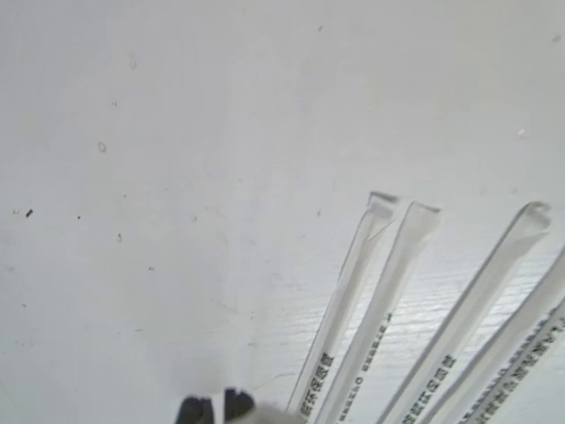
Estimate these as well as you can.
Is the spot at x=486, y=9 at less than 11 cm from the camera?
no

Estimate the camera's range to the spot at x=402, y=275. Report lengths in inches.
10.3 in

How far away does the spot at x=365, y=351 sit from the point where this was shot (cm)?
27.4 cm

